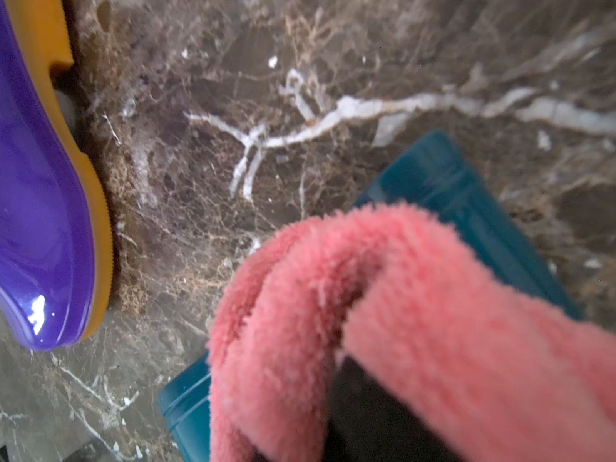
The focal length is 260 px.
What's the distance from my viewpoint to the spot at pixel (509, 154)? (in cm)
Maybe 7.4 cm.
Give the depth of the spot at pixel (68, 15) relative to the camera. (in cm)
It's roughly 17.2 cm from the lens.
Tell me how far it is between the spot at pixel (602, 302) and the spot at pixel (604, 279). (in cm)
About 0.6 cm apart.
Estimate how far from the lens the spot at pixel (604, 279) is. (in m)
Its depth is about 0.068 m.
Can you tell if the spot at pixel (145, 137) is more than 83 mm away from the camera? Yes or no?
Yes
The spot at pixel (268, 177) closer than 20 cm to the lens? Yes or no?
Yes
